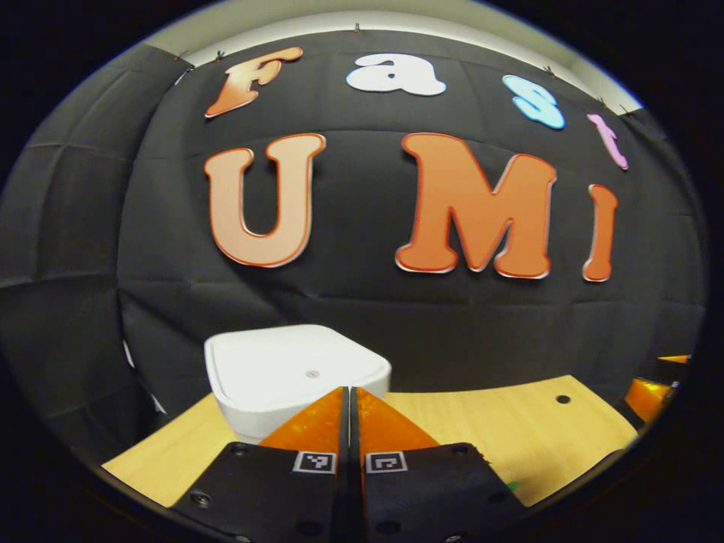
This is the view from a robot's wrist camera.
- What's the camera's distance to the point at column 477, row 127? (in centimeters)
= 38.6
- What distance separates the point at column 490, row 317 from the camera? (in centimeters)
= 47.8
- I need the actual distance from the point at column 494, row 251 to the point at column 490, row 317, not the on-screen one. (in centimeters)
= 17.2
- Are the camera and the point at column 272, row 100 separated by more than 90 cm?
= Nope.
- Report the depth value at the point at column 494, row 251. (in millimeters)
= 431
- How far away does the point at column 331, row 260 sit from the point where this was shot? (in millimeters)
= 488
